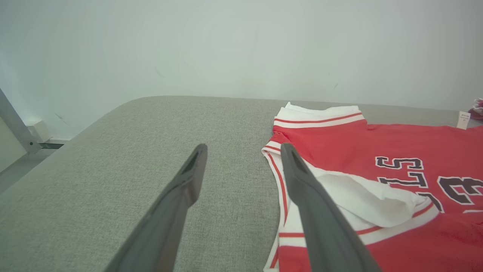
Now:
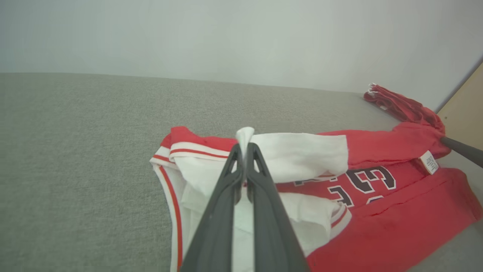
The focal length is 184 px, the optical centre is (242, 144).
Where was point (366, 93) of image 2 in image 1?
[471, 110]
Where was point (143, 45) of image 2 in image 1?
[245, 75]
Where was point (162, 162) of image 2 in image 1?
[270, 150]
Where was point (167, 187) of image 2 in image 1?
[274, 166]
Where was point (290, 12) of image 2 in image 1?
[377, 35]
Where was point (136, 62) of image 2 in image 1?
[238, 88]
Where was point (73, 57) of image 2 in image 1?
[198, 86]
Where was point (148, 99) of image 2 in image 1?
[254, 112]
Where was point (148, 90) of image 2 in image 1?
[253, 106]
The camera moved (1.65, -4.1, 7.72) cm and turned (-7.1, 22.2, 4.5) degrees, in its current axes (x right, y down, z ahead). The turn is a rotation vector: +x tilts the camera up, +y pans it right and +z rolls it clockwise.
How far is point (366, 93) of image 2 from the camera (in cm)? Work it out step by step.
Match in image 1: (471, 110)
Lens distortion: too large to triangulate
Depth by eye ≈ 50.0 cm
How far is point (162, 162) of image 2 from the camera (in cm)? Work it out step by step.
Match in image 1: (270, 150)
Lens distortion: small
With the camera's turn undone = (270, 150) rotated by (7.1, -22.2, -4.5) degrees = (197, 127)
Disparity in x = 197 − 162 = 35 px
Pixels from centre = 197 − 242 = -45 px
Depth = (focal length × move right − pixels from centre × move ahead) / disparity = (184 × 1.65 − (-45) × 7.72) / 35 = (303.6 − (-347.4)) / 35 = 651 / 35 = 18.6 cm
